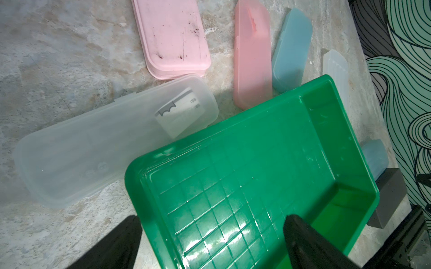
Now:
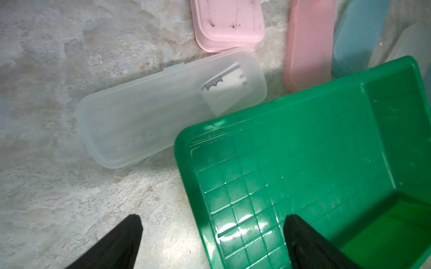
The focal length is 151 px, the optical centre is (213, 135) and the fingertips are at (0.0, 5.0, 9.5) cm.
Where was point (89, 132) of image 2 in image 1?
[30, 173]
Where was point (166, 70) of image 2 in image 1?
[117, 101]
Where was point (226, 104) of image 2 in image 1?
[181, 126]
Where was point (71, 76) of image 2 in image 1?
[6, 114]
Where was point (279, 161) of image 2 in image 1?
[235, 172]
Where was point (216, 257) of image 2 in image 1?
out of view
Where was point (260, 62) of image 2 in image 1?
[212, 85]
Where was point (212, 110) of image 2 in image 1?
[168, 134]
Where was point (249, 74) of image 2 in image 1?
[201, 98]
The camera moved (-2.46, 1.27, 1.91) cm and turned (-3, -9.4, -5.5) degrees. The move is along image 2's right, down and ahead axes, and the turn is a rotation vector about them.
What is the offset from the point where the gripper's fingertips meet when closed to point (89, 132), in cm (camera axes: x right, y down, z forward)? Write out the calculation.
Match in image 1: (30, 173)
Lens distortion: small, but non-square pixels can throw off triangulation
Depth ≈ 15.7 cm
Right of the camera = (x - centre x) × depth / focal length = (89 - 213) × 15.7 / 151 = -12.9 cm
Down from the camera = (y - centre y) × depth / focal length = (132 - 135) × 15.7 / 151 = -0.3 cm
From the fingertips = (right, down, depth) - fingertips = (-12.9, -0.3, 15.7) - (0.0, 5.0, 9.5) = (-12.9, -5.3, 6.2) cm
Is that point where the fingertips would close? no
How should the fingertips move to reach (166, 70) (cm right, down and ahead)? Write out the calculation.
Match in image 1: (117, 101)
Lens distortion: small, but non-square pixels can throw off triangulation
Depth ≈ 18.2 cm
Right of the camera ≈ -5.7 cm
Down from the camera ≈ -7.4 cm
From the fingertips = (right, down, depth) - fingertips = (-5.7, -7.4, 18.2) - (0.0, 5.0, 9.5) = (-5.7, -12.4, 8.7) cm
Is that point where the fingertips would close? no
